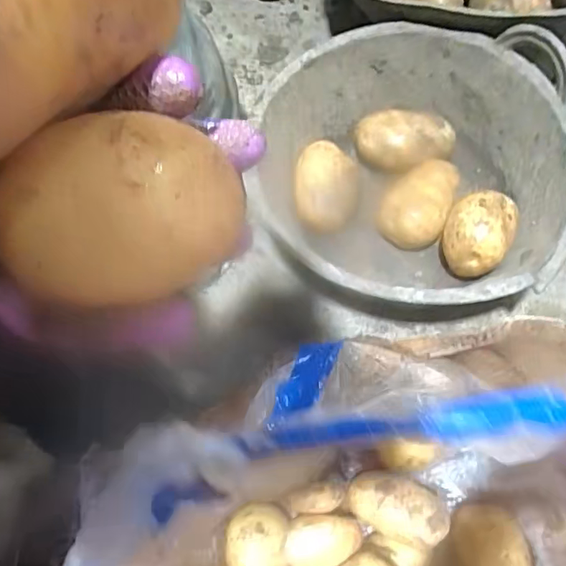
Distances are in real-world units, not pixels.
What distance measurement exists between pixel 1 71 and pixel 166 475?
0.707 feet

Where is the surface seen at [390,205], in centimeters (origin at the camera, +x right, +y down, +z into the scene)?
(14.0, -9.7, 62.3)

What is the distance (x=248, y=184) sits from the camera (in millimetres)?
577

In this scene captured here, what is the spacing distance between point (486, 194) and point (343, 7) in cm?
43.4

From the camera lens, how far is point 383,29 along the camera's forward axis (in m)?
0.632

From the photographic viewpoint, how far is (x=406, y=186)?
62.7 centimetres

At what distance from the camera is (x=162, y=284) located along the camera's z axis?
14.4 cm

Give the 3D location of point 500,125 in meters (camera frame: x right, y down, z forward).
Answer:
(0.289, -0.206, 0.635)

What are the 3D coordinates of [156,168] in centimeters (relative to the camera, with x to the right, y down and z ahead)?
(-3.2, -2.9, 13.2)

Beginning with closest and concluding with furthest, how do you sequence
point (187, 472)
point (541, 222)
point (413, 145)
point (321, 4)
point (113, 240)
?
point (113, 240) → point (187, 472) → point (541, 222) → point (413, 145) → point (321, 4)

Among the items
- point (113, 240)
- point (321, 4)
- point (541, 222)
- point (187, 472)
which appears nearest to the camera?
point (113, 240)

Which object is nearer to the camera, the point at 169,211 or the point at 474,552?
the point at 169,211

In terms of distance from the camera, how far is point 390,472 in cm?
49.5

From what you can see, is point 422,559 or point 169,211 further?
point 422,559

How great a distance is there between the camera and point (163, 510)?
26.8cm

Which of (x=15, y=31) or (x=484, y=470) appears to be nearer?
(x=15, y=31)

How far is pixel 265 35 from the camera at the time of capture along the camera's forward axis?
82.0 centimetres

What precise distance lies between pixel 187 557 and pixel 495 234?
1.553ft

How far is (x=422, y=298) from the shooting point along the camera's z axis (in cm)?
48.1

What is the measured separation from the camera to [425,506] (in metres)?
0.460

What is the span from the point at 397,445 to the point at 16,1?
1.509ft

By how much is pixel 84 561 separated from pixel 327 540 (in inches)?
9.63

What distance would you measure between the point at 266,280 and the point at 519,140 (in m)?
0.377
